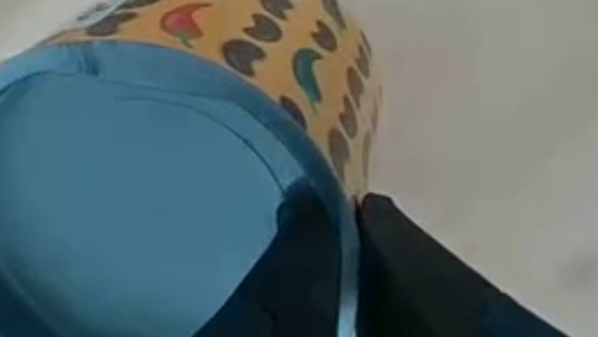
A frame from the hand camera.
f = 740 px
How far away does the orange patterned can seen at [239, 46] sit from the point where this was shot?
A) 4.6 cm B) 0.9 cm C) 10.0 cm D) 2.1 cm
C

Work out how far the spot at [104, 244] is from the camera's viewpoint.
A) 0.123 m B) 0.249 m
A

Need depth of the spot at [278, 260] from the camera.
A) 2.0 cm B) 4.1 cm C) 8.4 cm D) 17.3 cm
C

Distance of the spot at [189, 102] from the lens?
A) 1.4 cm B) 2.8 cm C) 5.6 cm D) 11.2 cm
D

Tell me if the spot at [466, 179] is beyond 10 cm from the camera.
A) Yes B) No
A

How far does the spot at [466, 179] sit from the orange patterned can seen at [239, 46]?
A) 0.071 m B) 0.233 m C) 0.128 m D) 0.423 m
B

